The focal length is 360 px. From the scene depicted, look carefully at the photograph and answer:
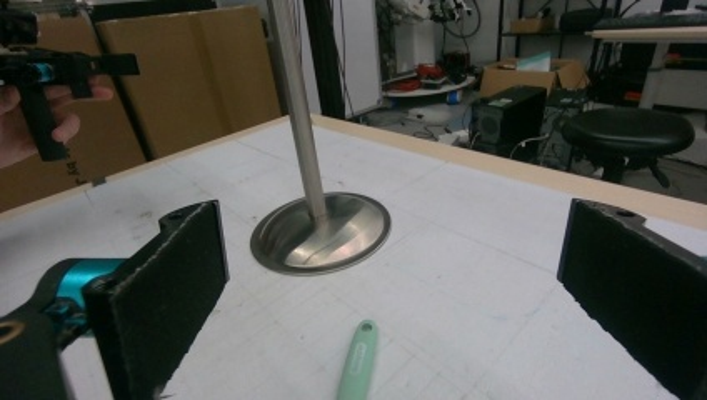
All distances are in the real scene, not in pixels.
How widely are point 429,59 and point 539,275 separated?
10.389ft

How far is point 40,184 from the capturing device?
167.1 centimetres

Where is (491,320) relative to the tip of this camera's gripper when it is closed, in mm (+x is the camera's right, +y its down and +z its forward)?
(88, 79, 142)

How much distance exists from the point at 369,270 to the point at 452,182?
0.183m

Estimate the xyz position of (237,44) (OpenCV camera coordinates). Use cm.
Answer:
(-64.0, -86.2, 200.0)

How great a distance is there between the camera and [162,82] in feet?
5.920

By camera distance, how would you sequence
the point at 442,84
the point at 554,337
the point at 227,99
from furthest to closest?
the point at 442,84, the point at 227,99, the point at 554,337

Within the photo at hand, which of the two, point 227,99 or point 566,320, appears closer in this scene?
point 566,320

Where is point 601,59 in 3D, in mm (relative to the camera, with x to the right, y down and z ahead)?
(1690, -958, 2450)

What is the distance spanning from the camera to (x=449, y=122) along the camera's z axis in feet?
8.532

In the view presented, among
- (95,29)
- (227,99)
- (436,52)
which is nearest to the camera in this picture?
(95,29)

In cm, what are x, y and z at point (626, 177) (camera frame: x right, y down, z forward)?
(112.1, -9.1, 147.6)

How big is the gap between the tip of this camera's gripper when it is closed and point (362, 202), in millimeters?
300

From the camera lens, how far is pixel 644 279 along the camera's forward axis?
0.064 metres

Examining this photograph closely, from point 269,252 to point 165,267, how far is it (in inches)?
11.49

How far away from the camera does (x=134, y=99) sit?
174.9 cm

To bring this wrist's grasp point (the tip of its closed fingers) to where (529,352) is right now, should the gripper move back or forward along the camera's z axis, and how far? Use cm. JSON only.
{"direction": "forward", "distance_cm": 11.8}

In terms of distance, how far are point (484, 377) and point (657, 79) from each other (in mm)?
1876

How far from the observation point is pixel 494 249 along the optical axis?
12.68 inches

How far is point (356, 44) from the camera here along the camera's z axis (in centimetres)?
254.7

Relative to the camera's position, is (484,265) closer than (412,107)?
Yes

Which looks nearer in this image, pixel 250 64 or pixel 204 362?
pixel 204 362

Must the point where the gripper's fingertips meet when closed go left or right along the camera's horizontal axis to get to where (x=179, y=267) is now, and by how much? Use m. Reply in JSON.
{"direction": "left", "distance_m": 0.044}

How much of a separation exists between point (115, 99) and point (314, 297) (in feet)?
6.395

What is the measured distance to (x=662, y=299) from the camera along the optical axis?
6.1 cm

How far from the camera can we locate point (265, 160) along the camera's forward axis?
1.890 feet

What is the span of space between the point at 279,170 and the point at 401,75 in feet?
9.355
